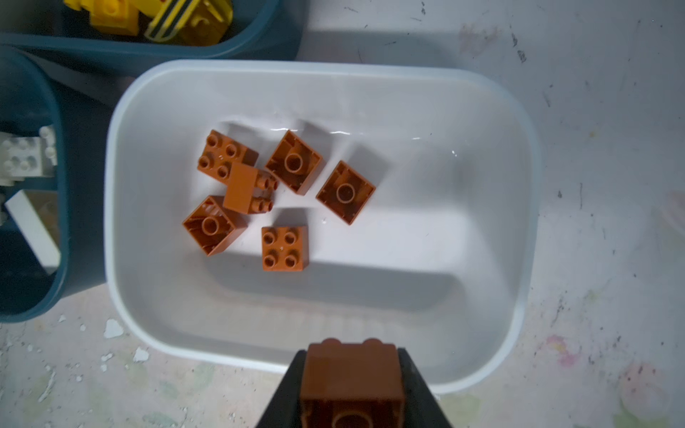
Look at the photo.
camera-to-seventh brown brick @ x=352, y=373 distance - 3 inches.
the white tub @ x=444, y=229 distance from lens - 8 inches.
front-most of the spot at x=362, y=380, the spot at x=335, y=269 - The spot at x=362, y=380.
